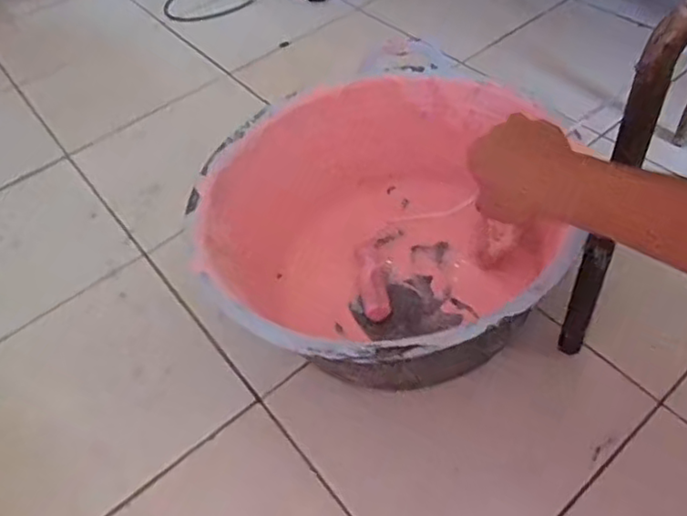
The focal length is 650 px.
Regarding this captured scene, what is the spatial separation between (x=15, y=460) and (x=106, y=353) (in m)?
0.14

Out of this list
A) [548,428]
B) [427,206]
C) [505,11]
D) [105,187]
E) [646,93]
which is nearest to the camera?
[646,93]

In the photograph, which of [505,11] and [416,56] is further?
[505,11]

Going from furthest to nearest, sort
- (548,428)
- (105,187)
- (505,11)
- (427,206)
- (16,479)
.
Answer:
(505,11) → (105,187) → (427,206) → (16,479) → (548,428)

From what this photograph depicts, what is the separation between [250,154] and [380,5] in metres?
0.65

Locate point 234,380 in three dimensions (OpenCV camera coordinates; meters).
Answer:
(-0.118, 0.134, 0.766)

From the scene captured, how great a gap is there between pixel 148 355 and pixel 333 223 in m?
0.27

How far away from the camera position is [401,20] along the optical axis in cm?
128.3

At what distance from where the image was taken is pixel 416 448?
680 millimetres

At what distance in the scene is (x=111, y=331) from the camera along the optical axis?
84.7cm

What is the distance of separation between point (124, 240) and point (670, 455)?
2.496ft

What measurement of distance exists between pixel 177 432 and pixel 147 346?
0.13m

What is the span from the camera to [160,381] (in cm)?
79.0

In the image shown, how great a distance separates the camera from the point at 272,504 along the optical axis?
0.67 meters

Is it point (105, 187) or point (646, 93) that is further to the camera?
point (105, 187)

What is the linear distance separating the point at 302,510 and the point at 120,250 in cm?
49.3

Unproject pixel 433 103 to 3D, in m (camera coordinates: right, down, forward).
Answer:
(0.116, -0.199, 0.807)

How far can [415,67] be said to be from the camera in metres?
0.81

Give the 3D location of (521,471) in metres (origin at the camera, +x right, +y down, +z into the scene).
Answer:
(0.179, 0.210, 0.651)

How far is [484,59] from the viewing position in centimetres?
105.9

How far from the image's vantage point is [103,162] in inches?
42.25

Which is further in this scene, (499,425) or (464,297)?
(464,297)

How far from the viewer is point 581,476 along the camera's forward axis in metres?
0.63
